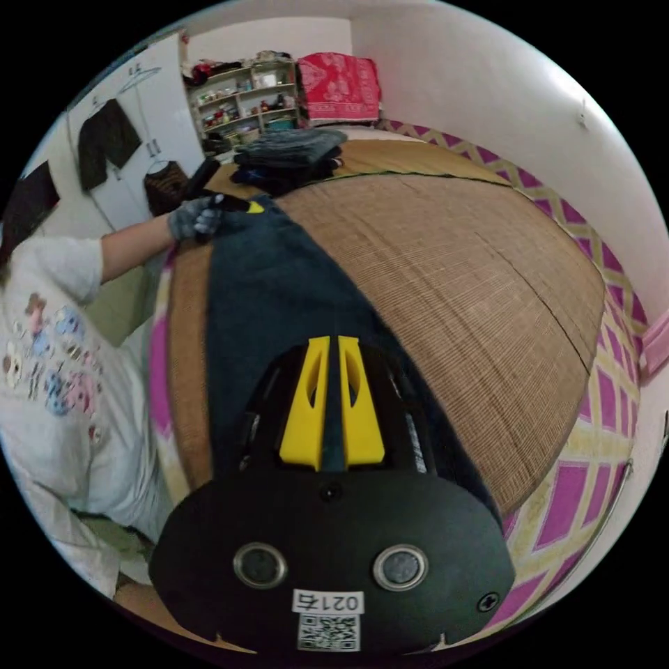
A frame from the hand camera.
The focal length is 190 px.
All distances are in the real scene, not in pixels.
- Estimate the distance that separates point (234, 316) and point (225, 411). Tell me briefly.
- Best guess: 15.7 centimeters.
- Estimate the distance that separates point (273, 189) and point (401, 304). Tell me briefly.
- Best guess: 57.8 centimeters.
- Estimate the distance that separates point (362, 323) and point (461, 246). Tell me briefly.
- Best guess: 37.0 centimeters.
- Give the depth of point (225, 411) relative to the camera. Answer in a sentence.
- I'd estimate 23.8 centimeters.
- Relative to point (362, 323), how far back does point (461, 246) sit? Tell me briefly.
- Estimated 11.1 centimeters.
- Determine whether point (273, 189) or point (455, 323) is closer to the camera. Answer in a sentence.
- Point (455, 323) sits closer.
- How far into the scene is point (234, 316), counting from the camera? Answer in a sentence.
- That's 30.8 centimeters.
